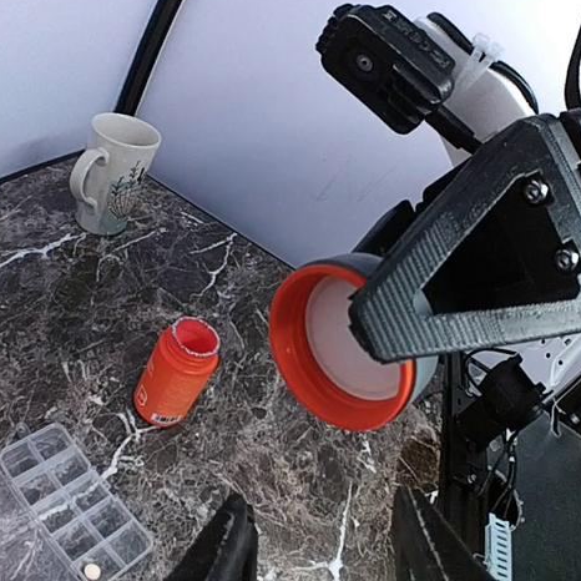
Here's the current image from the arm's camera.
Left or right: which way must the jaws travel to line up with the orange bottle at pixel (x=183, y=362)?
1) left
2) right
1
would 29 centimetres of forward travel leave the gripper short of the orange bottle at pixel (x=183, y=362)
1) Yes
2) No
2
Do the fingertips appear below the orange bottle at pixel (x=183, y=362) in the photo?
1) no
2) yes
2
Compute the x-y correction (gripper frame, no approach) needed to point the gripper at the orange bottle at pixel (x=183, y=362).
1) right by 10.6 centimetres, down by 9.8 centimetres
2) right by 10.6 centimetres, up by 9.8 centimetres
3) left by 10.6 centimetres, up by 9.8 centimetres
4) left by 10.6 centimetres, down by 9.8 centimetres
4
